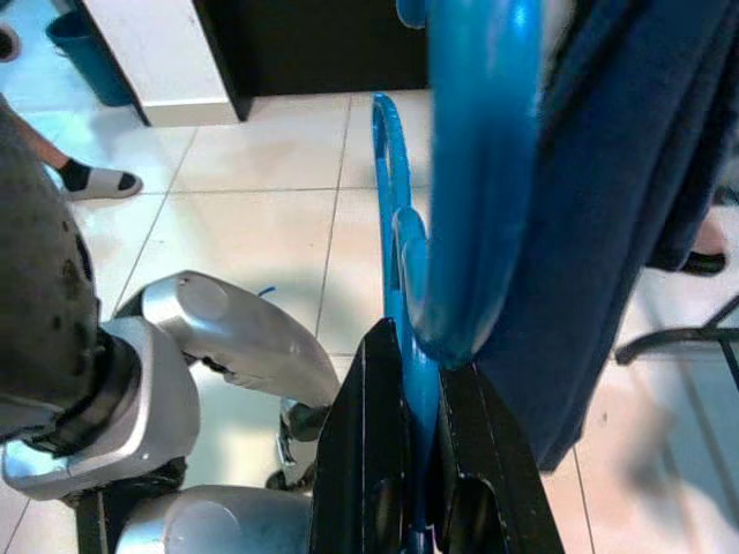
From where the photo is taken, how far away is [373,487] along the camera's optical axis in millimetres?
64

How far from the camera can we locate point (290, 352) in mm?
505

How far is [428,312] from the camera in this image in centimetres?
5.8

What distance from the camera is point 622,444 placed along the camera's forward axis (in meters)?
0.902

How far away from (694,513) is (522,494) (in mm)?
989

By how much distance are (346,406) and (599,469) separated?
0.990 meters

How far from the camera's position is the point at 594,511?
857 mm

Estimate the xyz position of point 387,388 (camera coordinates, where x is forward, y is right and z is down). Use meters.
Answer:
(0.076, 0.004, 0.018)

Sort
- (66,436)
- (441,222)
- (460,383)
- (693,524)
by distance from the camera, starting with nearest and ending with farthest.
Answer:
(441,222), (460,383), (66,436), (693,524)

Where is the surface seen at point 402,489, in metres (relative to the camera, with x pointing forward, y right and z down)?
(0.066, 0.005, 0.030)

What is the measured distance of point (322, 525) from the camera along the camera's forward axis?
0.209 feet

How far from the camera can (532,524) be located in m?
0.062

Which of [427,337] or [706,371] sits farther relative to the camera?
[706,371]

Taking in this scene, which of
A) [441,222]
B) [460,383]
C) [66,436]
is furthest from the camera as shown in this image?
[66,436]

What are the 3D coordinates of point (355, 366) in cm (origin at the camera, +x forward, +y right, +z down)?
(8.3, -0.2, 1.6)

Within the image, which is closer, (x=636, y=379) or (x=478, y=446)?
(x=478, y=446)

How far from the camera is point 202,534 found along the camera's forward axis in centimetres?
30.5

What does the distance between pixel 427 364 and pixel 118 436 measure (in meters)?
0.243

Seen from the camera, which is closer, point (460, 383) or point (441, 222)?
point (441, 222)

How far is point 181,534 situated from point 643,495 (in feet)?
2.795

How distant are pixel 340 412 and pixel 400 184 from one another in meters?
0.058

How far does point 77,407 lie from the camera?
0.794 feet

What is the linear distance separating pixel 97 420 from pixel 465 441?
0.251 metres
